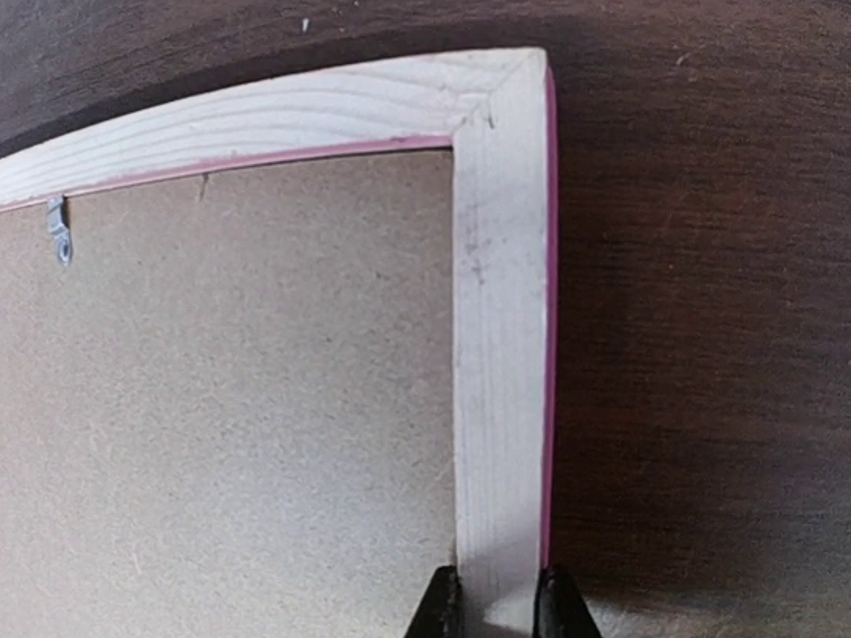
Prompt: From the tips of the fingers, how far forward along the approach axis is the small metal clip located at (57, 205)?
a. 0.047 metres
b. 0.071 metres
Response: a. 0.047 metres

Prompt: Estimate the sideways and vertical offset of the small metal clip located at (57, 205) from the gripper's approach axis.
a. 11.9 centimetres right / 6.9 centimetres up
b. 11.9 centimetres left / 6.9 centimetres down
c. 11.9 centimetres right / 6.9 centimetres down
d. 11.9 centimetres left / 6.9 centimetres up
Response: d. 11.9 centimetres left / 6.9 centimetres up

